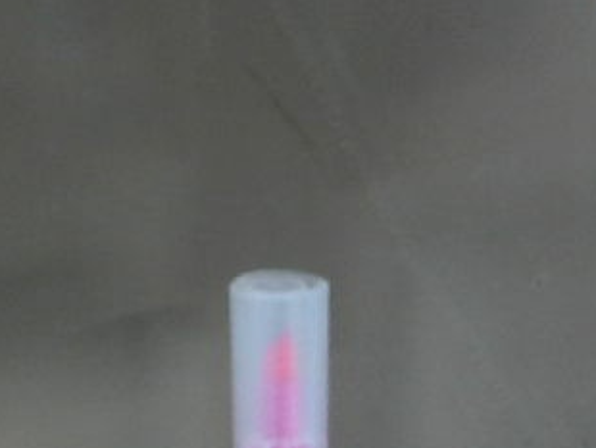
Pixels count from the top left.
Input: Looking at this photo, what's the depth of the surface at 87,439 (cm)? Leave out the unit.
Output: 18.8
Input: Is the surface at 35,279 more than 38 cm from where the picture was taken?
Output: no
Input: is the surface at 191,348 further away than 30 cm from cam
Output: no
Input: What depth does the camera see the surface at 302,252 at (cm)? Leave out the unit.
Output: 17.7
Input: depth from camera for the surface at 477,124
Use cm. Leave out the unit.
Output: 17.0
